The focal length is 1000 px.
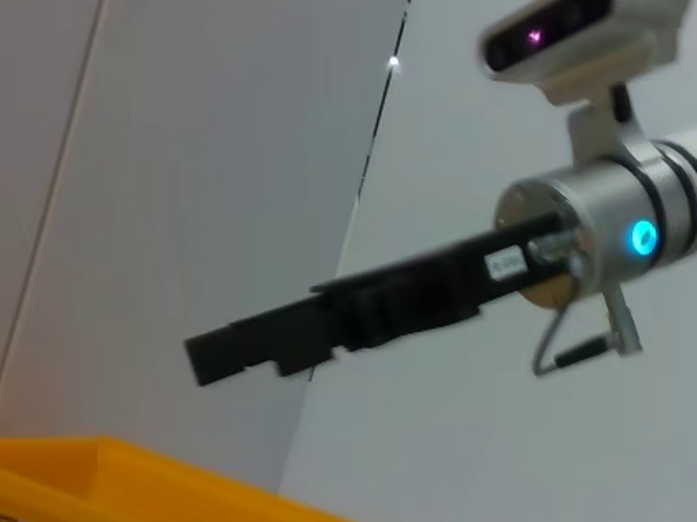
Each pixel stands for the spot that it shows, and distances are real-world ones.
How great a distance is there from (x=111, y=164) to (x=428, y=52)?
0.404 m

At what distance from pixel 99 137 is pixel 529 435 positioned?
45.1 cm

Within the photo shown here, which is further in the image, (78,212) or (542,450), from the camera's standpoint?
(542,450)

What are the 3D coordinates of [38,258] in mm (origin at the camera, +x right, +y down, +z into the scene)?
(-175, -1, 586)

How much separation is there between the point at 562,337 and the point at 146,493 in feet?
1.341

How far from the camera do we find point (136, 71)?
627 mm

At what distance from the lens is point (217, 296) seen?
762mm

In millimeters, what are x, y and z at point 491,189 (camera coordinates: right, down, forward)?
(128, -65, 899)

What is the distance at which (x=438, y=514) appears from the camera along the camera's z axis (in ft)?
2.877

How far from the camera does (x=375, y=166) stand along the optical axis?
0.941m

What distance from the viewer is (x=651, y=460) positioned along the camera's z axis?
822 millimetres

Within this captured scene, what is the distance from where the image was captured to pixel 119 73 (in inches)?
24.15

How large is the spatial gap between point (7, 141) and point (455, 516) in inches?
20.14

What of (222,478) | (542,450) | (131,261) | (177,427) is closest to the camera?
(222,478)

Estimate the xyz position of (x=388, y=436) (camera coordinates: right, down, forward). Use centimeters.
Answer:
(3.6, 15.9, 90.2)

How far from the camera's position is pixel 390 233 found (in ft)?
3.041

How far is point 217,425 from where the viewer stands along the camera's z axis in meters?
0.804

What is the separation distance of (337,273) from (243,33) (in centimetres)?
28.4

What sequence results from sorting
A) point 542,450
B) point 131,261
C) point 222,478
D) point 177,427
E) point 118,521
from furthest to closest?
point 542,450, point 177,427, point 131,261, point 222,478, point 118,521

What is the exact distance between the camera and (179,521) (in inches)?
23.01

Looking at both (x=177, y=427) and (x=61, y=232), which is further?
(x=177, y=427)

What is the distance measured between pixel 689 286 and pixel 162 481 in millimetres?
471

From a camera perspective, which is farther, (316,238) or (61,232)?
(316,238)
